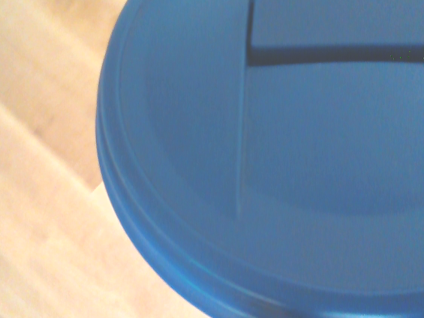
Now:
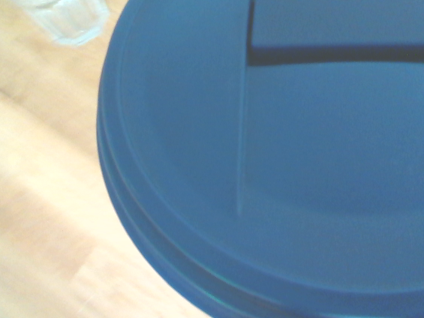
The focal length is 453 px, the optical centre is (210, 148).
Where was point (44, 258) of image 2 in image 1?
out of view
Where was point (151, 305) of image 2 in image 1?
out of view
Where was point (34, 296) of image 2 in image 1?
out of view
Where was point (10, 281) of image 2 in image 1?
out of view
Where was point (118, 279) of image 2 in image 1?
out of view
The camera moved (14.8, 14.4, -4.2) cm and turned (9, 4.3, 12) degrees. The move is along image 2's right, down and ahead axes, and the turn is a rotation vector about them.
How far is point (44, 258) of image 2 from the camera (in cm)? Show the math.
Match in image 1: out of view, so can't triangulate
Estimated depth ≈ 42.5 cm
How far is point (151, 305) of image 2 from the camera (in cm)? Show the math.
Match in image 1: out of view, so can't triangulate
Estimated depth ≈ 41.0 cm
